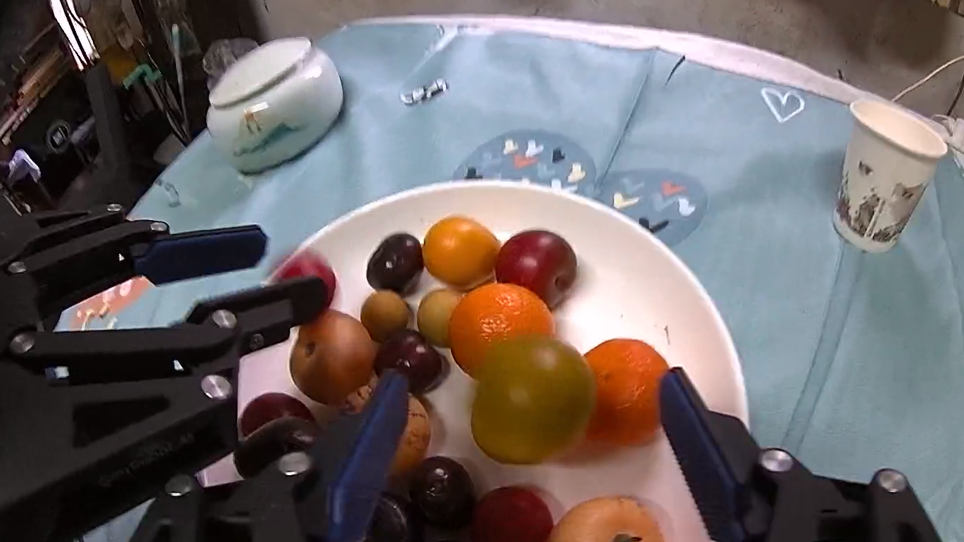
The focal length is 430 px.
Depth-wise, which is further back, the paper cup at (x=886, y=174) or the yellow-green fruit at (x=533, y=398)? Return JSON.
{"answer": "paper cup"}
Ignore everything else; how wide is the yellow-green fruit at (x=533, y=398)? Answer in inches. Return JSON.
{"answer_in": 1.8}
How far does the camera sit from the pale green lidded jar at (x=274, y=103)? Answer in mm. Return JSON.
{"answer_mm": 285}
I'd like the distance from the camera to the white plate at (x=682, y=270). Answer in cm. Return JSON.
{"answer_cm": 19.4}
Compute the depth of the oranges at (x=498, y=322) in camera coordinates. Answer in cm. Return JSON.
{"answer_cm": 17.1}
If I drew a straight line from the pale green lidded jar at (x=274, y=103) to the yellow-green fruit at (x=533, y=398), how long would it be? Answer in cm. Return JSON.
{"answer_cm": 31.0}
